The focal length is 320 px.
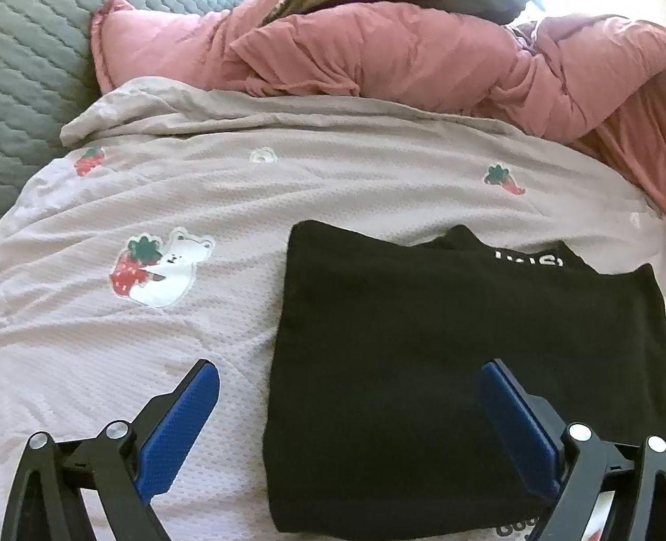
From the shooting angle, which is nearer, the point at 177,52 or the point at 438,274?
the point at 438,274

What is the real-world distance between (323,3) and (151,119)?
33.1cm

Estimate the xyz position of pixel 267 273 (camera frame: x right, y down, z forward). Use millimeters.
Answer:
(-52, 2, 256)

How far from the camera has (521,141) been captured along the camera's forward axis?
0.42 m

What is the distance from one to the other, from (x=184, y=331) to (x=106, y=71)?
55.5 cm

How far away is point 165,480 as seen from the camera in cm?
6.5

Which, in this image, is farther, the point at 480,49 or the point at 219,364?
the point at 480,49

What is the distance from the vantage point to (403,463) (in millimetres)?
144

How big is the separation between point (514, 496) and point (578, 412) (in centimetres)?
8.7

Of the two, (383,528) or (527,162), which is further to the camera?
(527,162)

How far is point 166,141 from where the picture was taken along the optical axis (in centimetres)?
38.7

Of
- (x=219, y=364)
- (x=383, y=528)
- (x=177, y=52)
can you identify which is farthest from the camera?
(x=177, y=52)

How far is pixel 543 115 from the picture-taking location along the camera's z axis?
39.1 centimetres

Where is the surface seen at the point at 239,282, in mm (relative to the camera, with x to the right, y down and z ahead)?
(-73, 9, 248)

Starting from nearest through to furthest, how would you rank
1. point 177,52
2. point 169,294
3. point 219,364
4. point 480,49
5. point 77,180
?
point 219,364, point 169,294, point 77,180, point 480,49, point 177,52

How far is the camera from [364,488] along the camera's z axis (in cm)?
13.7

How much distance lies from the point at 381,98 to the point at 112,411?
49.4cm

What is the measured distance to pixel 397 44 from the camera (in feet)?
1.25

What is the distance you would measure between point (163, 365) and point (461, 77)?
0.51 metres

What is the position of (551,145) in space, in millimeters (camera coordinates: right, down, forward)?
(356, -209, 414)

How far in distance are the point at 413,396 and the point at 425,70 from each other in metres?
0.44

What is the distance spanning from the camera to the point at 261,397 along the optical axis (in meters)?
0.19

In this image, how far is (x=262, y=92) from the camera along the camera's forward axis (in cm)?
42.0
